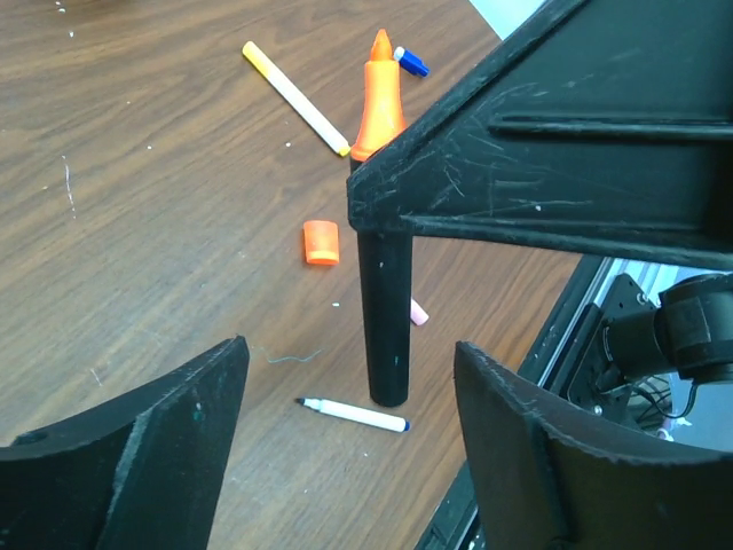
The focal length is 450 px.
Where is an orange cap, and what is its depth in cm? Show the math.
Location: (322, 234)
Edges: (321, 220), (321, 264)
Size in the image = 264 − 220 = 44 px
Real size ≈ 3.4 cm
Depth = focal length × real size ÷ size in the image = 450 × 3.4 ÷ 44 = 34.8 cm
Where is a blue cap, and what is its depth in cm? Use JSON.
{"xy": [408, 60], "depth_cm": 45.7}
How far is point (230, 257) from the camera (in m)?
0.32
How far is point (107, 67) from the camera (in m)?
0.32
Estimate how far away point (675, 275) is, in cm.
57.0
